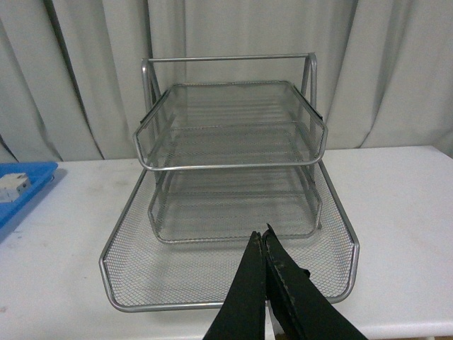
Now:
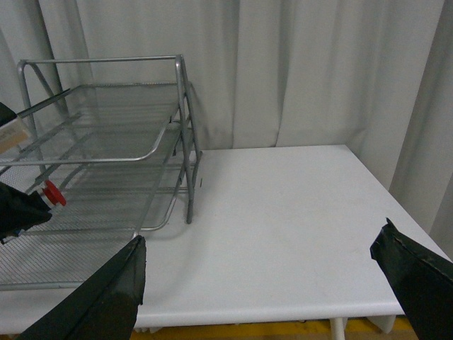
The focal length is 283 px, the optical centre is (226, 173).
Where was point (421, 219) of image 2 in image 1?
hidden
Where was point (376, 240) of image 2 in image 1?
on the gripper
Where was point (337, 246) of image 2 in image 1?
hidden
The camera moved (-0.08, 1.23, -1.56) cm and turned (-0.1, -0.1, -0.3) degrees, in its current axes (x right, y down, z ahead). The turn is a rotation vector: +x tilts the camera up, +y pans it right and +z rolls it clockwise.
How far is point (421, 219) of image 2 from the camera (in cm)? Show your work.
Same point in image 1: hidden, so can't triangulate
Depth by eye ≈ 74.6 cm
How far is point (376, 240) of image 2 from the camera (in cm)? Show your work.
Same point in image 1: it moves with the camera, so can't triangulate
Depth by eye ≈ 10.1 cm
